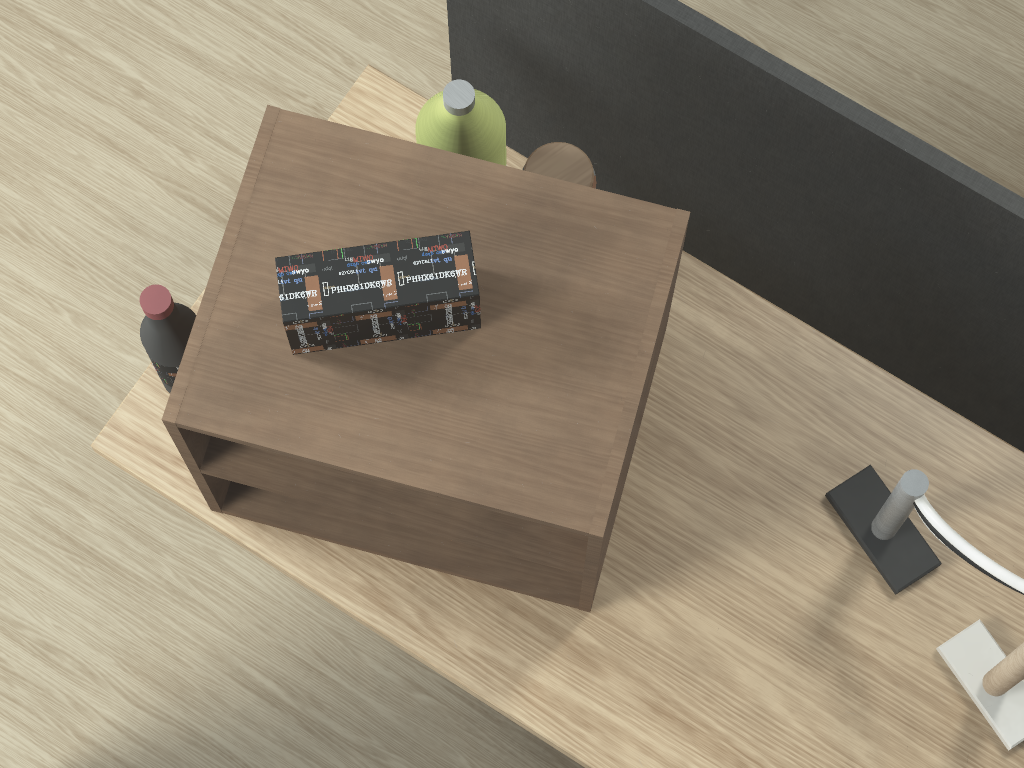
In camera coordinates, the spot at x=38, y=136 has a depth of 3.0 metres.
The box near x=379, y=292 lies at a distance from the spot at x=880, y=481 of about 0.6 metres.
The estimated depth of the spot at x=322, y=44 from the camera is 3.1 metres.
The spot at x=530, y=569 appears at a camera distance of 2.2 metres.
